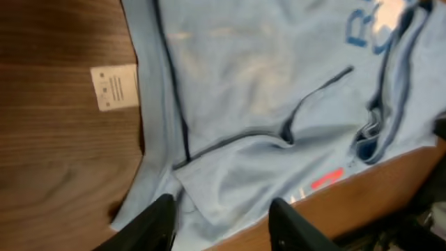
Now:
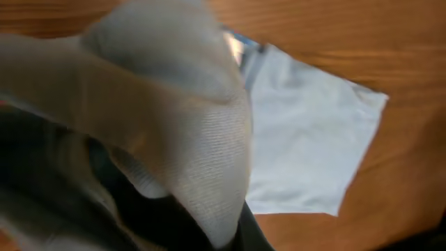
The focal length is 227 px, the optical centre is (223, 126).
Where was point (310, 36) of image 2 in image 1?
out of view
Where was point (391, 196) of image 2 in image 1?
[391, 175]
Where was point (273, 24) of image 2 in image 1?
out of view
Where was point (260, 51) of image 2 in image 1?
out of view
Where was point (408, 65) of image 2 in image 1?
out of view
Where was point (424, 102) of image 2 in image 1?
out of view
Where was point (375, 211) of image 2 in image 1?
[375, 189]
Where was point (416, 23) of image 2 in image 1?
out of view
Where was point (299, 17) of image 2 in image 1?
out of view
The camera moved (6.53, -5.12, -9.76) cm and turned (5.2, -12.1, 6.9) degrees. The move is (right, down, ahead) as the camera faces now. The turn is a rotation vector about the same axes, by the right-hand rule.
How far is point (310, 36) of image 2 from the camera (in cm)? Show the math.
Match in image 1: out of view, so can't triangulate
Estimated depth: about 26.3 cm
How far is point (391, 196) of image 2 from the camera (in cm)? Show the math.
Match in image 1: (391, 175)
Lens distortion: small
Corrected for the turn = (391, 175) rotated by (-5.2, 12.1, -6.9) degrees = (494, 181)
Disparity in x = 494 - 391 = 103 px
Pixels from centre = 494 - 223 = 271 px
Depth = (focal length * move right - pixels from centre * move ahead) / disparity = (227 * 6.53 - 271 * (-9.76)) / 103 = (1482.31 - (-2644.96)) / 103 = 4127.27 / 103 = 40.1 cm
